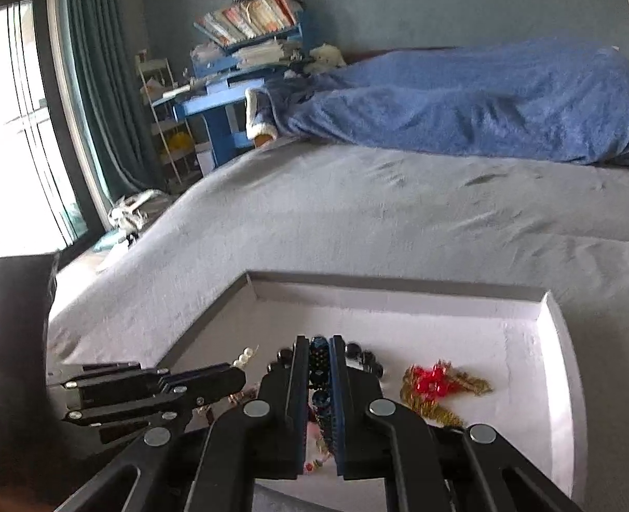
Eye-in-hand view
* **camera-to-pixel <501, 370> distance:** 20 centimeters
* **pixel <556, 158> depth from viewpoint:** 64 centimeters
* **range to pixel <561, 246>:** 32 centimeters
* **pixel <212, 80> camera depth:** 139 centimeters
* **camera range to pixel <365, 31>:** 139 centimeters
* **pixel <71, 110>/pixel <424, 68> farther from lens:** pixel <71, 110>
